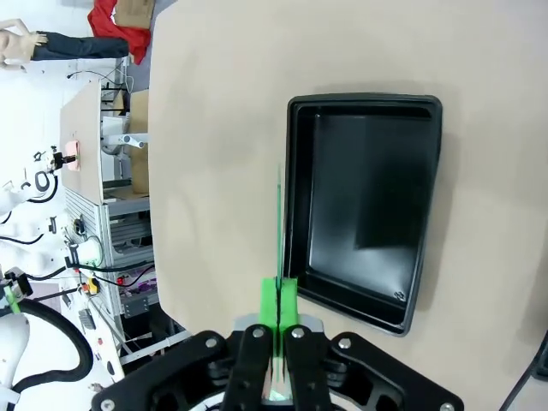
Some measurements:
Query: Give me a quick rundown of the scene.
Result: A gripper with bright green fingers is over a light tabletop, next to an empty black rectangular tray. In the background there's other robot hardware, cables, cardboard boxes and part of a mannequin.
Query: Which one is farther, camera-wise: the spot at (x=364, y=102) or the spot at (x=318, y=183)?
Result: spot at (x=318, y=183)
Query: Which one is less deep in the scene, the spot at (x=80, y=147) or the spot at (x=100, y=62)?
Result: spot at (x=80, y=147)
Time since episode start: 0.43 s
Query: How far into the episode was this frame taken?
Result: It was taken 0.43 s after the episode started.
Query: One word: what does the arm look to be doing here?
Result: Reaching
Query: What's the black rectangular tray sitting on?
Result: A light beige tabletop
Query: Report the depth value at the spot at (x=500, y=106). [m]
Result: 0.175
